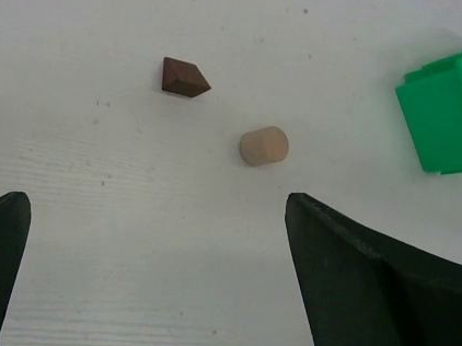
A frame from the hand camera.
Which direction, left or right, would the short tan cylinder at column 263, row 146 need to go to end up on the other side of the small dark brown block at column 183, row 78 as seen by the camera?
Left
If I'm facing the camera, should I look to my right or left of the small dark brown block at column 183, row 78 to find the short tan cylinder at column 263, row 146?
Left
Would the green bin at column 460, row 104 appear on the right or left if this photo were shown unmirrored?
Right
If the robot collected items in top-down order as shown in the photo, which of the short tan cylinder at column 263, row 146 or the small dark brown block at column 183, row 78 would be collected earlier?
The small dark brown block
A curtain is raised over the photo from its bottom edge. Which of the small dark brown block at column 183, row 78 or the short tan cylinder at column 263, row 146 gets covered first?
The short tan cylinder
